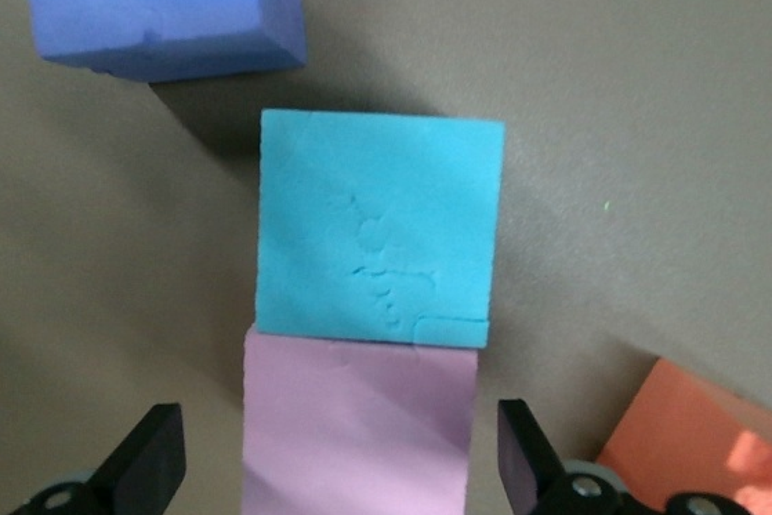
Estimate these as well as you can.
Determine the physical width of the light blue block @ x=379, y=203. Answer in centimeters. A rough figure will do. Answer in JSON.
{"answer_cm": 6}
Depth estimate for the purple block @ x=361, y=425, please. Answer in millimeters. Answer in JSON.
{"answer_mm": 139}
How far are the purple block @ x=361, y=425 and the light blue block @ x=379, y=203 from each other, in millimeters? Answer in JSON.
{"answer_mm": 58}
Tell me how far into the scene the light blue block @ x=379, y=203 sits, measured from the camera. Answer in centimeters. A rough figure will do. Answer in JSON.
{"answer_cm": 14}
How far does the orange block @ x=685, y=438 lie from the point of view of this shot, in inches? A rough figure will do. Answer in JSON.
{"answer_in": 6}
